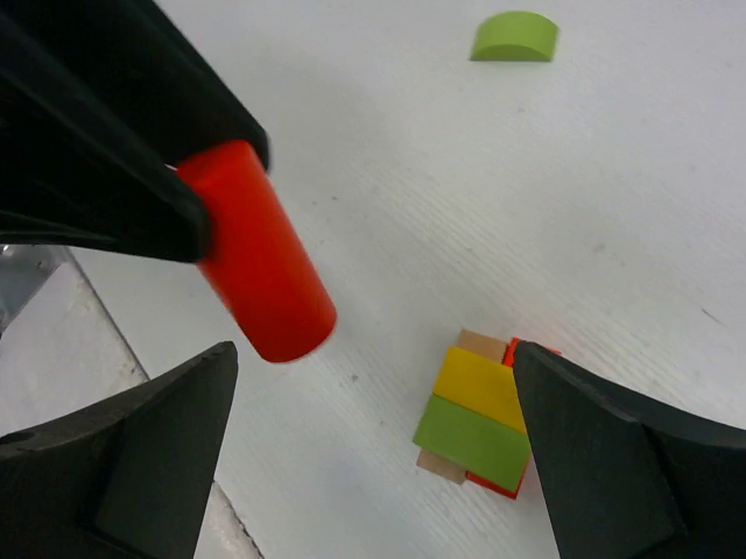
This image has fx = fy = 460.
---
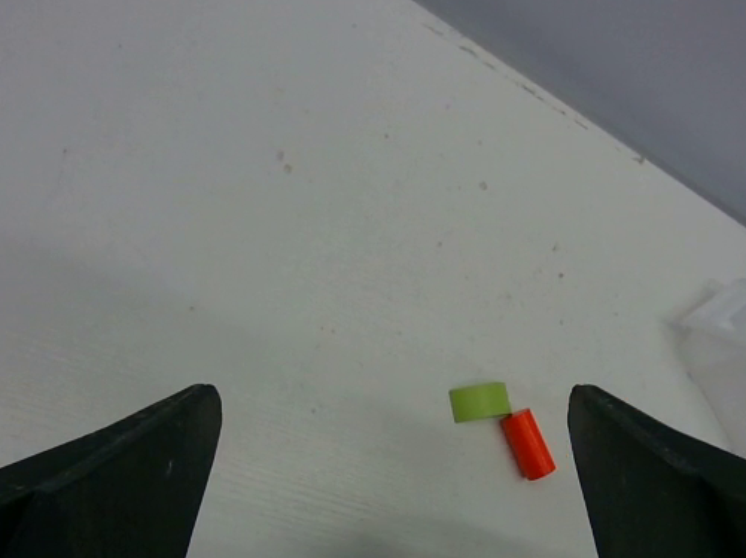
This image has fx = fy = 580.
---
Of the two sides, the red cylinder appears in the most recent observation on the right.
